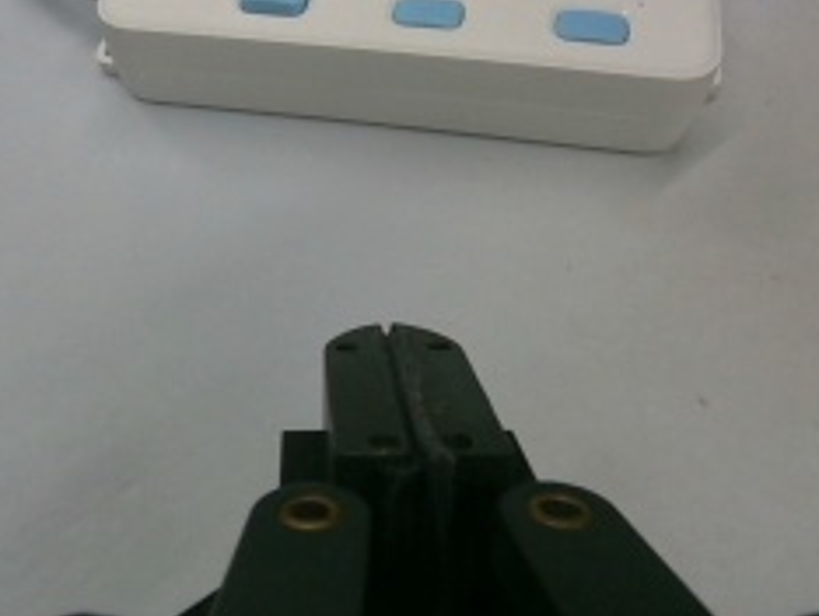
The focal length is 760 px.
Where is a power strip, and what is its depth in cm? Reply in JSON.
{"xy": [523, 29], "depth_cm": 19.6}
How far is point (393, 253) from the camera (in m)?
0.20
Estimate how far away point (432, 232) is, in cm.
20.6
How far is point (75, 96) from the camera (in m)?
0.23
